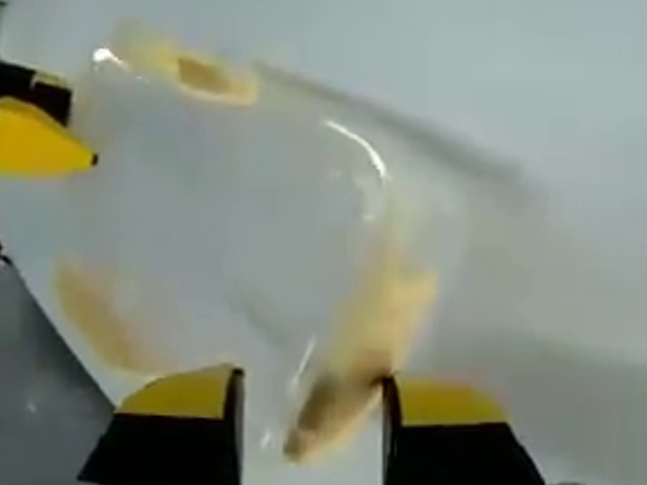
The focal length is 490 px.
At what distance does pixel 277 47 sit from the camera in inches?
8.64

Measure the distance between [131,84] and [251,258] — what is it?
16.1cm

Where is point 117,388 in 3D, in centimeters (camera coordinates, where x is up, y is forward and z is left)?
(-11.0, 32.2, 14.5)

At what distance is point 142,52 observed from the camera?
29.2 centimetres

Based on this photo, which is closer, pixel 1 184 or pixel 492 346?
pixel 492 346

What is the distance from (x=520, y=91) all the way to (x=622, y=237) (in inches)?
2.40

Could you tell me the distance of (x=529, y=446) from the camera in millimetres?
155

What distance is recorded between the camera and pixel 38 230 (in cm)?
40.8

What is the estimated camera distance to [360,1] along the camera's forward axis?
0.190 meters

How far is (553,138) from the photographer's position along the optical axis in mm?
149

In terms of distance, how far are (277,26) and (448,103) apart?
100 millimetres

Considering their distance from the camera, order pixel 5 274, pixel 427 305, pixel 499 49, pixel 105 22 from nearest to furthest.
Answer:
pixel 499 49 < pixel 427 305 < pixel 105 22 < pixel 5 274

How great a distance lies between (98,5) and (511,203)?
1.172 ft

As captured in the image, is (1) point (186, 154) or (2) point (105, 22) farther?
(2) point (105, 22)

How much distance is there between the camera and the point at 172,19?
272mm

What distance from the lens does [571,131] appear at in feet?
0.473

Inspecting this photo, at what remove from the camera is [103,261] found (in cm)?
32.3

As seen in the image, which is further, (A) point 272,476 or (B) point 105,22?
(B) point 105,22

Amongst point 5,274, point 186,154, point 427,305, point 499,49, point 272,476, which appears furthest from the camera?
point 5,274

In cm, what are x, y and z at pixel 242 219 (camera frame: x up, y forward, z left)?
(1.1, 23.4, 3.9)

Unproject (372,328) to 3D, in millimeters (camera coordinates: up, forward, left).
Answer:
(-34, 193, -19)

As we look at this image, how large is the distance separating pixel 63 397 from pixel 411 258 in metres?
0.335

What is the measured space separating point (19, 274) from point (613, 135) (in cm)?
54.9
